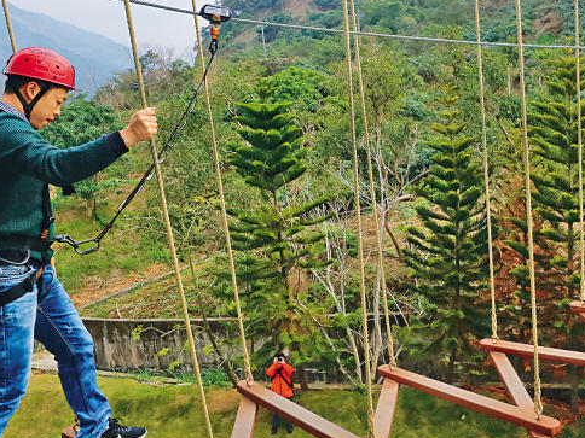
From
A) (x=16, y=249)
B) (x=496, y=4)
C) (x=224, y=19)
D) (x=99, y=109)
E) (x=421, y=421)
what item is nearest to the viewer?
(x=16, y=249)

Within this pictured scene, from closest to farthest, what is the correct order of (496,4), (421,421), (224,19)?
(224,19) < (421,421) < (496,4)

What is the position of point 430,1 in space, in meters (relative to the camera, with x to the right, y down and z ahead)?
(9.60, -15.13, 38.83)

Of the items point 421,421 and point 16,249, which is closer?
point 16,249

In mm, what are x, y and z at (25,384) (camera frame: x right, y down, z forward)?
(-845, 534, 2126)

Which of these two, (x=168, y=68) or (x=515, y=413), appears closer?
(x=515, y=413)

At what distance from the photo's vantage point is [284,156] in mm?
8896

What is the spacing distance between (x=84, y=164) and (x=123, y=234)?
15477 millimetres

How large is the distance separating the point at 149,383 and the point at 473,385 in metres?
5.37

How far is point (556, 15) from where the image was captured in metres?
25.8

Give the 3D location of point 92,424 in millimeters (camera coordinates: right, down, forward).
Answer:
(-702, 741, 2331)

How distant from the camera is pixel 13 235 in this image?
198cm

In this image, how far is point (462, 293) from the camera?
28.1 feet

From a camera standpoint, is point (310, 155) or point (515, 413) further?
point (310, 155)

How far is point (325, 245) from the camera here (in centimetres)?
975

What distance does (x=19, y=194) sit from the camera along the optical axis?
1.95m

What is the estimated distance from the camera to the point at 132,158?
17556 mm

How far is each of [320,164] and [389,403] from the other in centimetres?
867

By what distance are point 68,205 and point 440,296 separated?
1533 cm

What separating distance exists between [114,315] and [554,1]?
83.2 ft

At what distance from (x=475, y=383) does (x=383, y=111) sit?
508cm

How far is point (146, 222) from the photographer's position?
10447 millimetres

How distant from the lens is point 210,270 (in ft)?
32.6
